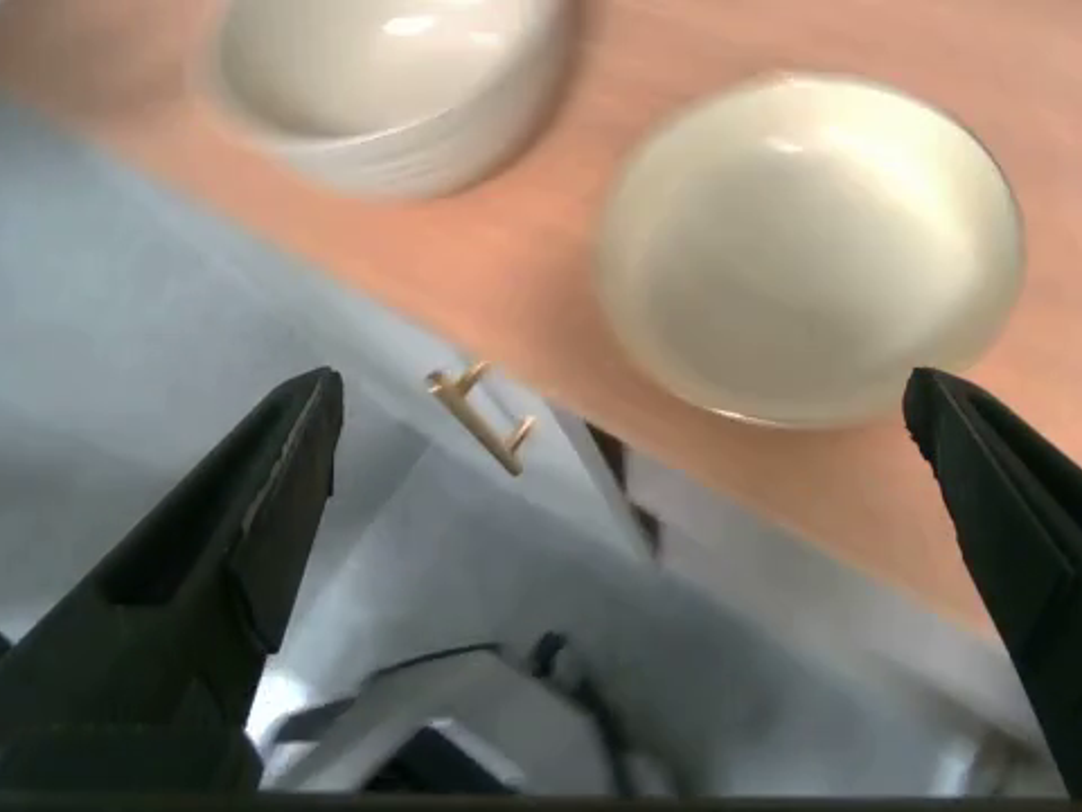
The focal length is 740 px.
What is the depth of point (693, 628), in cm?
96.3
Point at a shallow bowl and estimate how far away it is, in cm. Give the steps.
Position in the image: (814, 237)
Opposite edges: (604, 216), (1017, 289)
Apparent size = √((1017 - 604)² + (289 - 216)²) = 419 px
Physical size ≈ 14.5 cm
Distance from the camera = focal length × physical size / apparent size = 740 × 14.5 / 419 = 25.6 cm
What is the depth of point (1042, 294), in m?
0.261
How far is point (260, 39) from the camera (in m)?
0.314
